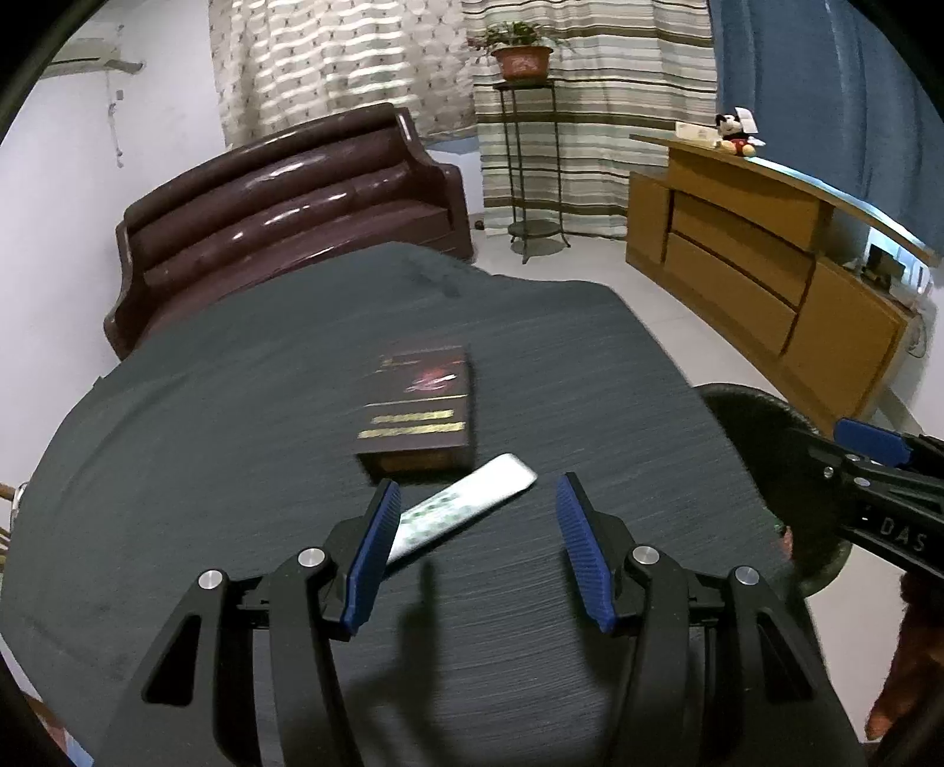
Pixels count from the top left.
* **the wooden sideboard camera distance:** 89.3 cm.
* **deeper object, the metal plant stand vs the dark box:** The metal plant stand.
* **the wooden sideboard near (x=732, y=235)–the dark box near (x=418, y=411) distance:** 125.5 cm.
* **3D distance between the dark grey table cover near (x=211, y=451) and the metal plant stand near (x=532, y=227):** 188.6 cm.
